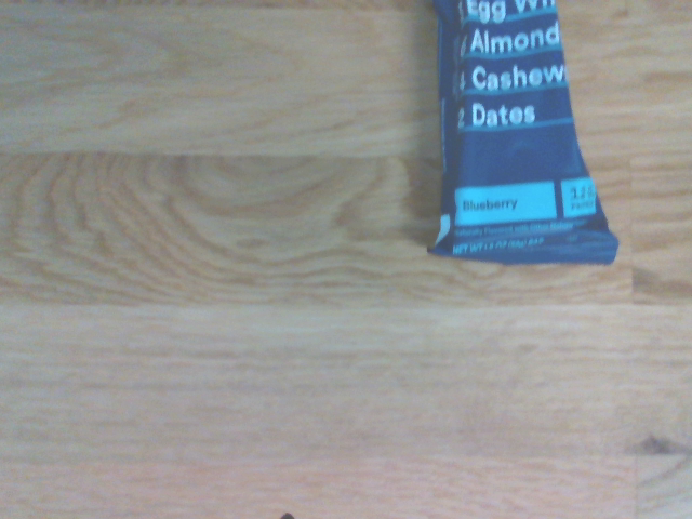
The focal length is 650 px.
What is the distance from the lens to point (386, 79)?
23.1 cm

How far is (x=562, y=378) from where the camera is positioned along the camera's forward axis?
9.01 inches

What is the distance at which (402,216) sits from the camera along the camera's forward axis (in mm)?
228

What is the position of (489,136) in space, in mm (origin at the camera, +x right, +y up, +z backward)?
(46, 40, -211)

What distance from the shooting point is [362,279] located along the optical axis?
0.742 ft

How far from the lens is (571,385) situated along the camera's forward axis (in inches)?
9.01

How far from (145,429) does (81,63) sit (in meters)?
0.13

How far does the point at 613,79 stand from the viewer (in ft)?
0.77

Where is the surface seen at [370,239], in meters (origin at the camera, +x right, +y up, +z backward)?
(0.009, 0.008, -0.227)

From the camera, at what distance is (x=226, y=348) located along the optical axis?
22.2 cm

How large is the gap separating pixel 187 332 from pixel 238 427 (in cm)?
3.6

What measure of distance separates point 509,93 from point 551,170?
2.8cm

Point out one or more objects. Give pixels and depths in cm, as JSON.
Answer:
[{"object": "protein bar", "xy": [519, 141], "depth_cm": 21.2}]

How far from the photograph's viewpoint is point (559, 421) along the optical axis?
228mm
